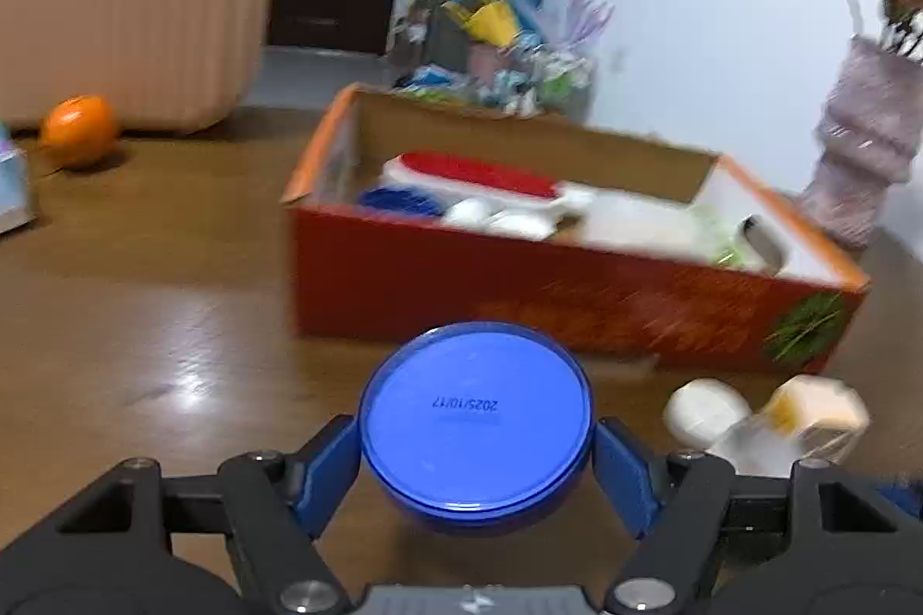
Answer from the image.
Input: Is the lid at pixel column 476, row 427 narrow enough for a 4 inches grip? Answer in JSON.
Output: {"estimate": true}
Input: Vertically in the frame, which direction is the box at pixel column 558, row 282 from the lid at pixel column 476, row 427: down or up? Answer in JSON.
Output: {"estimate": "up"}
Input: The lid at pixel column 476, row 427 is staying where it is; to get the box at pixel column 558, row 282 there, must it go farther from the camera or closer to it? Answer in JSON.
Output: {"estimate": "closer"}
